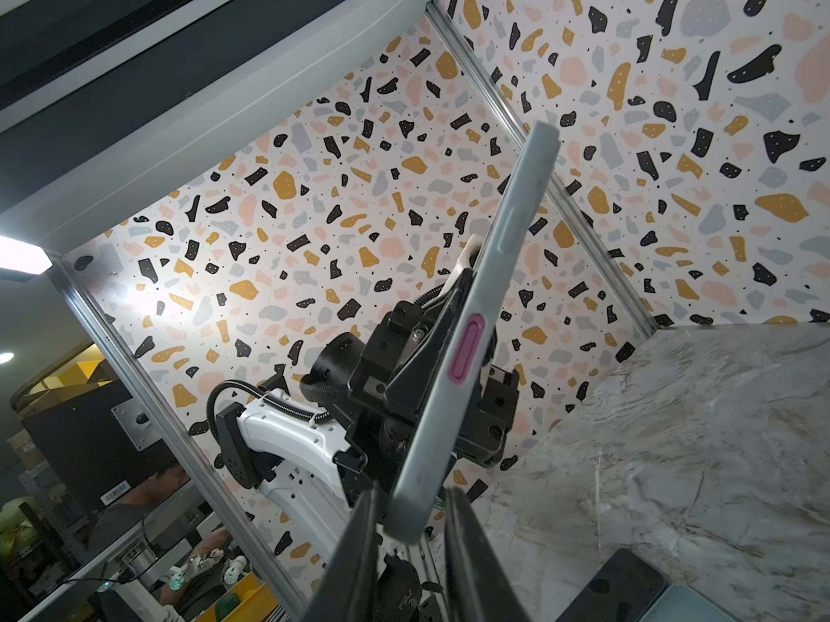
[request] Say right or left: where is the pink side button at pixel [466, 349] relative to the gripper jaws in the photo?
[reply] right
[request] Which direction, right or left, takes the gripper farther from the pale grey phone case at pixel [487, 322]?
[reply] left
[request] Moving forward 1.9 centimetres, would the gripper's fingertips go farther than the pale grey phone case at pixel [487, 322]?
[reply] No
